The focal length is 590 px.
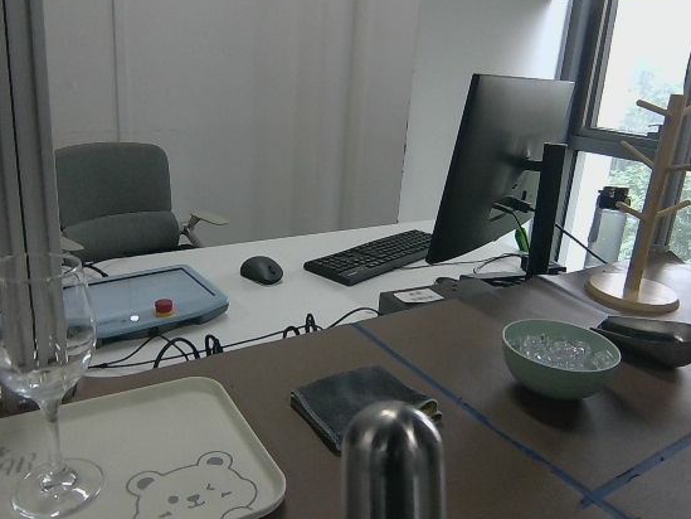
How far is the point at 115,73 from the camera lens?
7.988 ft

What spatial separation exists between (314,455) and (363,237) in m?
1.10

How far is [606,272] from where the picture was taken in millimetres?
1111

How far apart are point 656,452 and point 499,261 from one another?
913 millimetres

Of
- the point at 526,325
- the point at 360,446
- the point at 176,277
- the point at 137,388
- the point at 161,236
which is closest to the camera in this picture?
the point at 360,446

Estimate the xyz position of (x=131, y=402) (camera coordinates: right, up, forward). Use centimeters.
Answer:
(-22.4, -15.0, 61.8)

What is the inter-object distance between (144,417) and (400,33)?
2110 millimetres

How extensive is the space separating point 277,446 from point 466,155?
0.57 meters

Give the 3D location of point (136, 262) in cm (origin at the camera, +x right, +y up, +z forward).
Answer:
(-47.2, -0.7, 132.8)

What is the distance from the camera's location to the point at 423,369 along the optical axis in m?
0.73

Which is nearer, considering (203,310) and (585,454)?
(585,454)

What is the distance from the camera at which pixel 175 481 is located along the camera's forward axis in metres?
0.51

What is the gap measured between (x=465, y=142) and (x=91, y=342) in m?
0.66

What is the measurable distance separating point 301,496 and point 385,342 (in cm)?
31.7

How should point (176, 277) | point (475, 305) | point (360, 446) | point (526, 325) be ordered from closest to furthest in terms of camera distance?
point (360, 446) < point (526, 325) < point (475, 305) < point (176, 277)

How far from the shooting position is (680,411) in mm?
680

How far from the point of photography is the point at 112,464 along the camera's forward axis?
0.53m

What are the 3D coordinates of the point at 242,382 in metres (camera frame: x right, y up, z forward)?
(-0.118, -0.141, 0.675)

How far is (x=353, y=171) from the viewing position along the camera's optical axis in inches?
106.29

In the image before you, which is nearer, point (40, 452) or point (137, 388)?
point (40, 452)

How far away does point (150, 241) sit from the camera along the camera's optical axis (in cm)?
220.2

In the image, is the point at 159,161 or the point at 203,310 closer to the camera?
the point at 203,310

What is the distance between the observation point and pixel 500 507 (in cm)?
51.2
